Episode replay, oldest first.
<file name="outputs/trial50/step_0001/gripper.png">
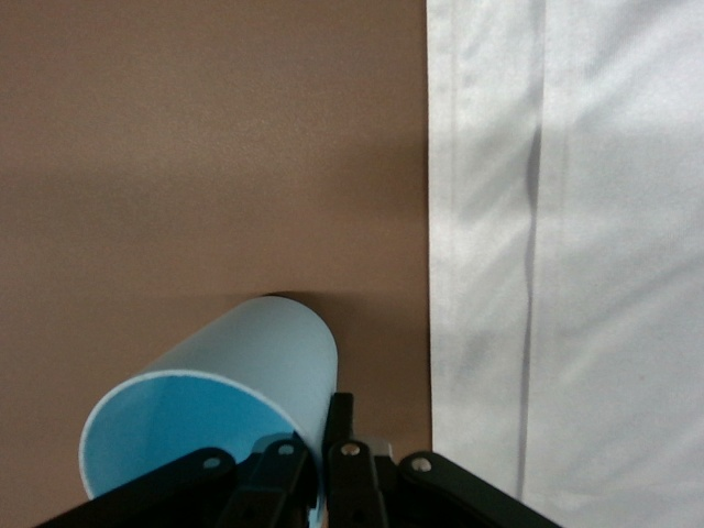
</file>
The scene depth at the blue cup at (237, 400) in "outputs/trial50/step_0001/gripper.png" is 19 cm.
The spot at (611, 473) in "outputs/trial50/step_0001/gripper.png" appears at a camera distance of 20 cm.
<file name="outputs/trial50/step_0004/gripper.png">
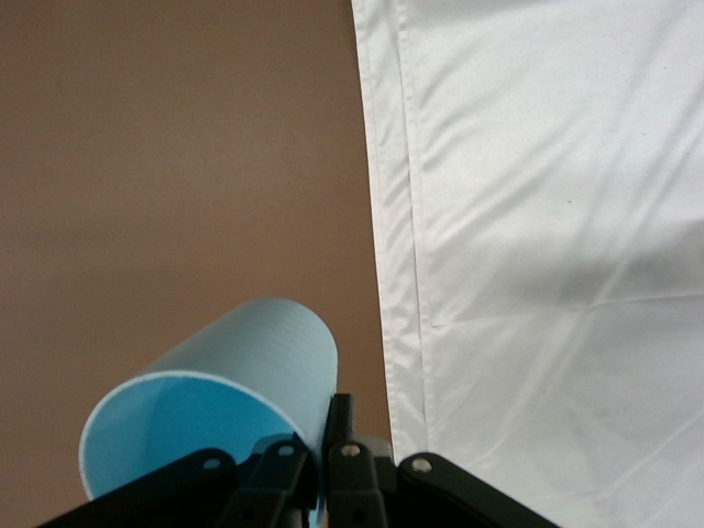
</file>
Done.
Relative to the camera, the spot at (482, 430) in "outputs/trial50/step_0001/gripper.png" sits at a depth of 20 cm.
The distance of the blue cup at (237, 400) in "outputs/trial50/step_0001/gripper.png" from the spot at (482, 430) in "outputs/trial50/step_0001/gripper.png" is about 12 cm.
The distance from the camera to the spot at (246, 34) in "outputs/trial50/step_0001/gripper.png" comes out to 17 cm.
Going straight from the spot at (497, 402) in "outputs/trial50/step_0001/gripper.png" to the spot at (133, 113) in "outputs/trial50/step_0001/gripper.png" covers 21 cm.
